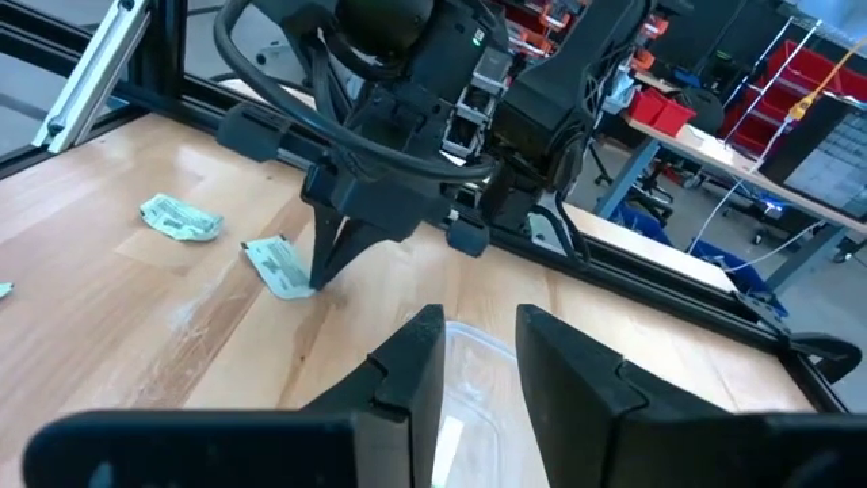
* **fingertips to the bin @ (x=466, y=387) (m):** 0.202
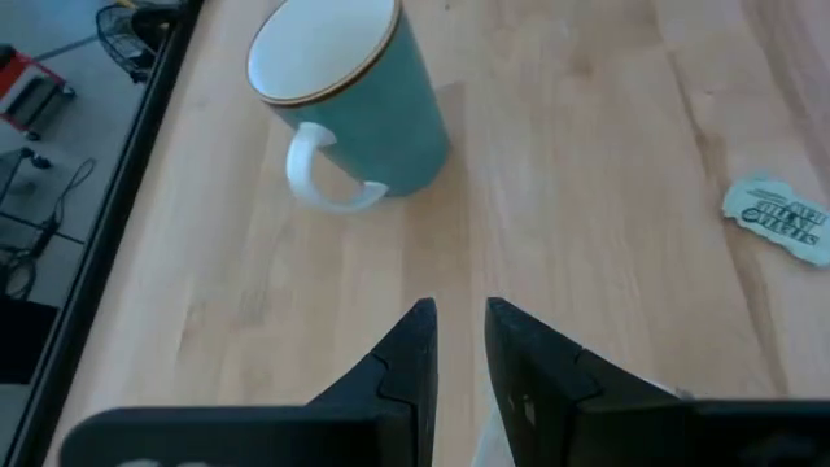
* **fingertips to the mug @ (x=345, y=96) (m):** 0.141
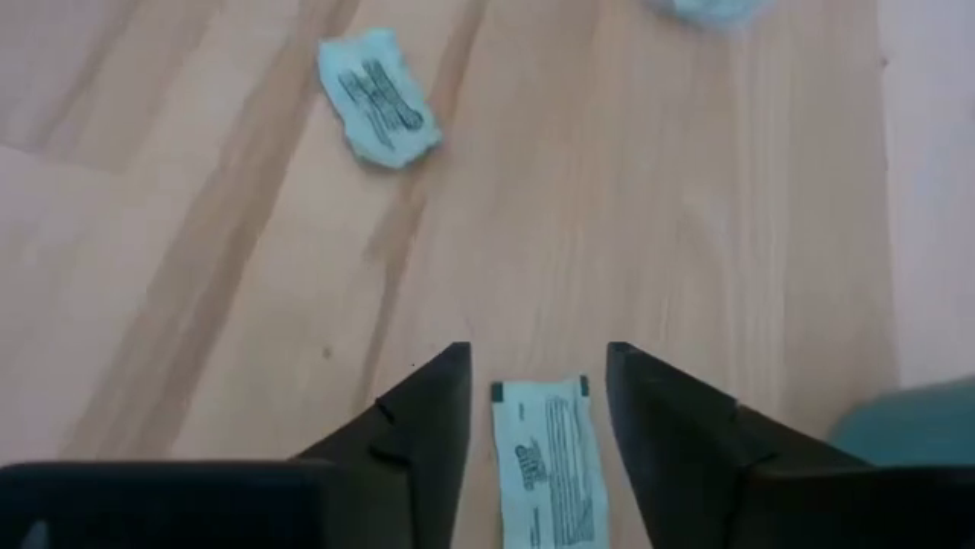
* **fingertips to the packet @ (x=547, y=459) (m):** 0.056
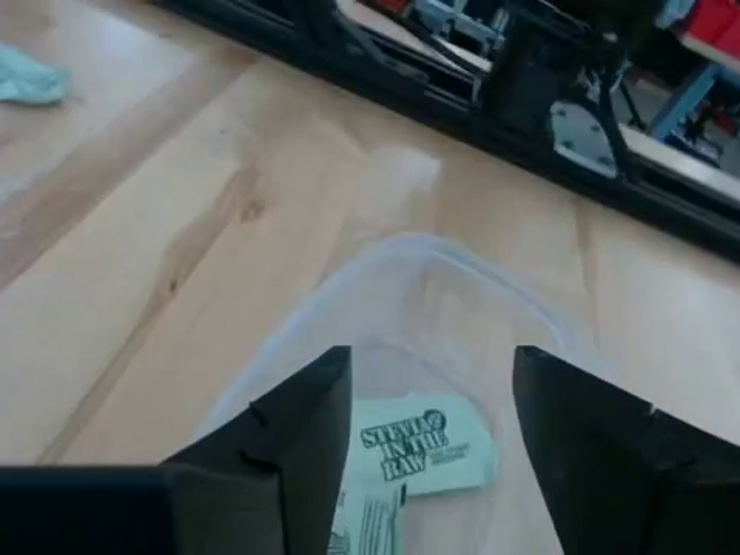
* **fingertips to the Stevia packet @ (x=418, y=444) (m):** 0.072
